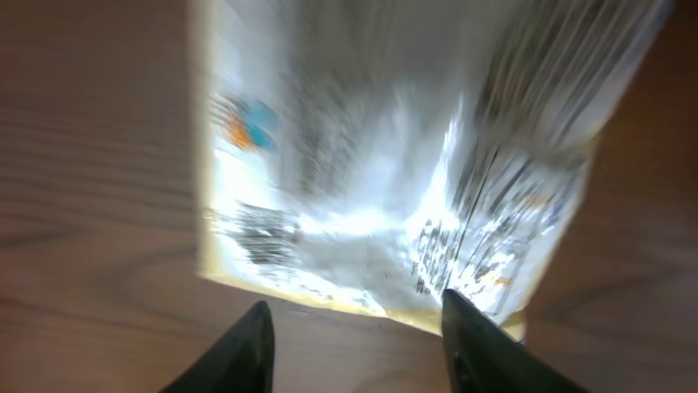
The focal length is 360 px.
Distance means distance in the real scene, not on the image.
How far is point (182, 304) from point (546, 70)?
0.203 metres

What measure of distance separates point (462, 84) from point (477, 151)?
1.07 inches

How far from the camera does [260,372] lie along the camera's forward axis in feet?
0.267

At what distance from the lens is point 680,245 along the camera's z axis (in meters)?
0.156

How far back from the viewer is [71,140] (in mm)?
140

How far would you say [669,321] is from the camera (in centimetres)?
18.5

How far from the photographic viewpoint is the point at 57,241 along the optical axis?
17.2cm

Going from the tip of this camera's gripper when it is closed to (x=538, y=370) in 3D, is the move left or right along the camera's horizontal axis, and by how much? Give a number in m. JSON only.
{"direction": "right", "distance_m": 0.031}

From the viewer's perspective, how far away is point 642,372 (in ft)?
0.698

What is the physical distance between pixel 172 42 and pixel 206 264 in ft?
0.344

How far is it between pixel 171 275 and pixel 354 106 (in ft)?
0.428

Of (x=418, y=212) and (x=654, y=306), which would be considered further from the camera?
(x=654, y=306)

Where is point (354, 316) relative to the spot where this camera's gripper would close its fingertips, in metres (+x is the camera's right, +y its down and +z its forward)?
(0.005, 0.031, 0.099)

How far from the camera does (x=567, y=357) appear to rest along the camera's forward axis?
20.7cm

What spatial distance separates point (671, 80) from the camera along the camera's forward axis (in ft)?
0.384

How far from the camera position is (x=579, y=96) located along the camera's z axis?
0.121 meters

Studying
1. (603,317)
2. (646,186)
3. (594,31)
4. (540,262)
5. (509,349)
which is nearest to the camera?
(509,349)

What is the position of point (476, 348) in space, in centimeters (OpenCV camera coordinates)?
(2.5, 2.9, 6.7)

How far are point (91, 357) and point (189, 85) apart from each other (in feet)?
0.695

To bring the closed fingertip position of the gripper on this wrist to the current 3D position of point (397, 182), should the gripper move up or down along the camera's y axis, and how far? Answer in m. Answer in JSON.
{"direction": "up", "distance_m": 0.040}

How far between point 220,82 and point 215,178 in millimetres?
41

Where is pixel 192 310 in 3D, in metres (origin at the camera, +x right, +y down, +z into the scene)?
(-0.086, 0.065, 0.197)

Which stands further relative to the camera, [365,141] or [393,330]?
[393,330]

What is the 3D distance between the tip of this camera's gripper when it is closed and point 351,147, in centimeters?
6.7

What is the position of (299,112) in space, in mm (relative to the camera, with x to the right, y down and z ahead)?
(-17, -30, 130)

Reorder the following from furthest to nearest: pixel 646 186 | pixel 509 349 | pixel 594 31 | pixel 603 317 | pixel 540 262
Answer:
1. pixel 603 317
2. pixel 540 262
3. pixel 646 186
4. pixel 594 31
5. pixel 509 349

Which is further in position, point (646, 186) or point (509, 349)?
point (646, 186)
